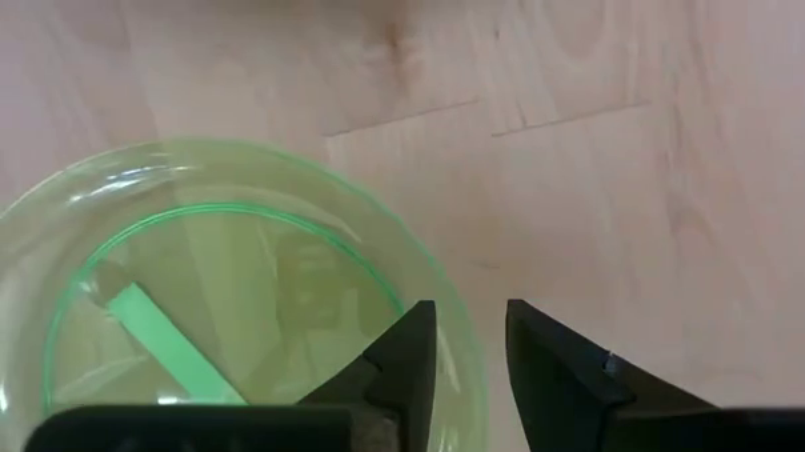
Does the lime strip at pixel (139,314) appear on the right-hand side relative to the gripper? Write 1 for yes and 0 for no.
0
